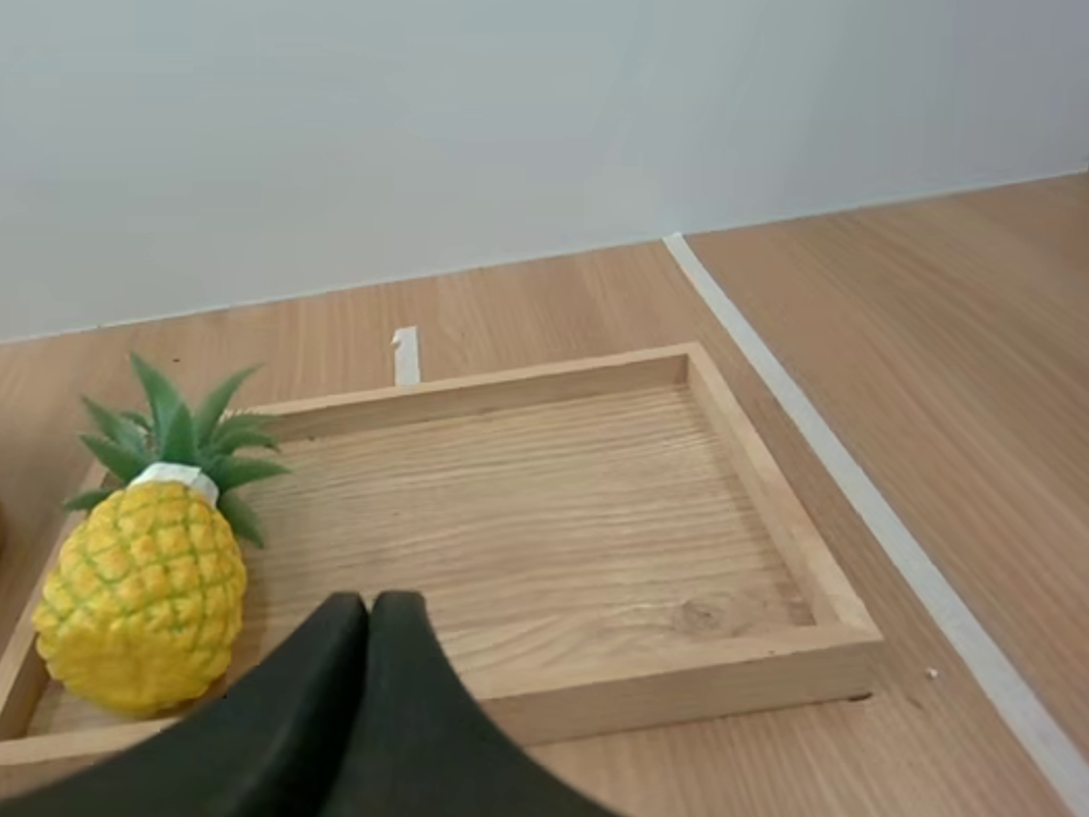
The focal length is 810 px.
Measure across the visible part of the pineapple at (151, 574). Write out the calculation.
Physical size ≈ 10.3 cm
Opposite edges: (120, 709), (189, 409)
Apparent size = √((189 − 120)² + (709 − 409)²) = 308 px
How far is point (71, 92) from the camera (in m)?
0.41
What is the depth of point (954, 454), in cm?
30.4
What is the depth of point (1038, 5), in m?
0.43
